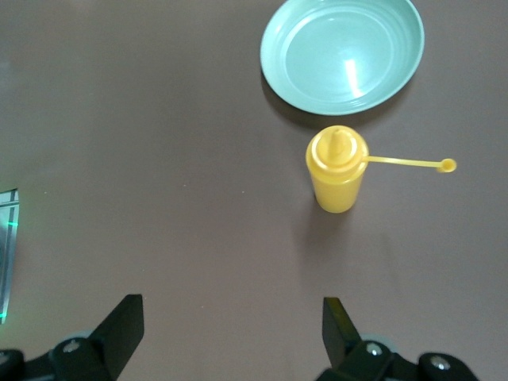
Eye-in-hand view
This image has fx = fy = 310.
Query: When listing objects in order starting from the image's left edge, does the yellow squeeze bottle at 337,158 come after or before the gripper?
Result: after
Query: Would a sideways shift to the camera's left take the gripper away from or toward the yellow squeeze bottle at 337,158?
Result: away from
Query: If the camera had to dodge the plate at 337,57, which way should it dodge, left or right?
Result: left
